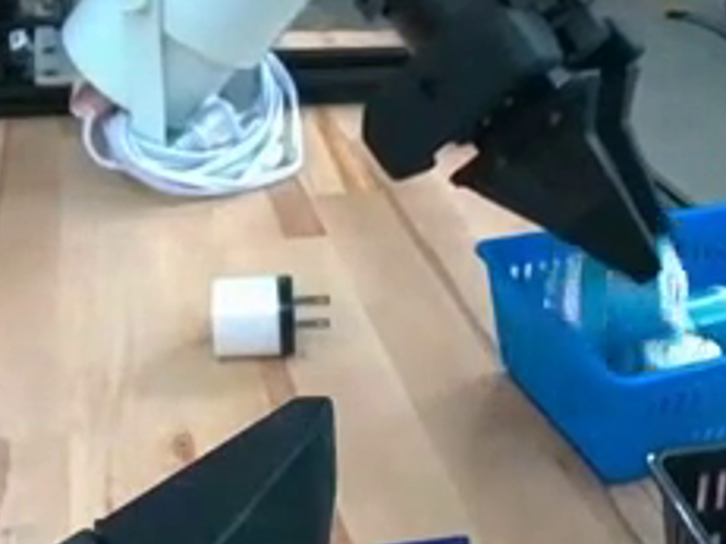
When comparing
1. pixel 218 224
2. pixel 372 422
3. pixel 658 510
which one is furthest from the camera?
pixel 218 224

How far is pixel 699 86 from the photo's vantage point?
141.25 inches

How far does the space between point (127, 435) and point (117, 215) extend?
8.04 inches

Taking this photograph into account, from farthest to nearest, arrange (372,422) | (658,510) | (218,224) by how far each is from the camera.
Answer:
(218,224) > (372,422) > (658,510)

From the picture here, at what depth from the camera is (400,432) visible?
41.1 cm

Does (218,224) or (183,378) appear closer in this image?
(183,378)

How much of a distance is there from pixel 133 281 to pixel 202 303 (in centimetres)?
4.1

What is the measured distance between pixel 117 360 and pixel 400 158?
0.194m

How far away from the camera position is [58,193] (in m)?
0.609

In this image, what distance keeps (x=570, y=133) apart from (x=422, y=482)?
0.141 m

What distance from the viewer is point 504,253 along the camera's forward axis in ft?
1.403

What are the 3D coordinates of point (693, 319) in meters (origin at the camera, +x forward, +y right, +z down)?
(0.423, 0.141, 0.020)

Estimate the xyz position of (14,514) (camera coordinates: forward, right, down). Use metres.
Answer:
(0.369, -0.118, 0.083)

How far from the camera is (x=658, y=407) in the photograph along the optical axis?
35.6 cm

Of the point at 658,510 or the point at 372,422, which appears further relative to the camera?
the point at 372,422

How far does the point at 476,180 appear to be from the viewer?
1.169ft

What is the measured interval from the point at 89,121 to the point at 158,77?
5.7 centimetres

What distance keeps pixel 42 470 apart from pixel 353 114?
0.423 meters

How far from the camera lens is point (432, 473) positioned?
1.269 ft

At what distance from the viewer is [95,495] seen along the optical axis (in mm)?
377

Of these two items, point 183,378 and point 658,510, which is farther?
point 183,378

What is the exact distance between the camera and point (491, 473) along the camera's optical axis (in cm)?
38.7

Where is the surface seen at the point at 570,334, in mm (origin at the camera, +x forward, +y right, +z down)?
(363, 75, 23)
